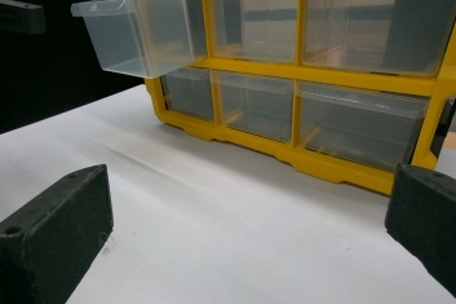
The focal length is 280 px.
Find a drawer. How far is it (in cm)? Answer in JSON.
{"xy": [133, 34], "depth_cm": 29.2}
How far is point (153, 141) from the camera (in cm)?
43.7
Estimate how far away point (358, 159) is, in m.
0.293
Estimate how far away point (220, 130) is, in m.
0.398
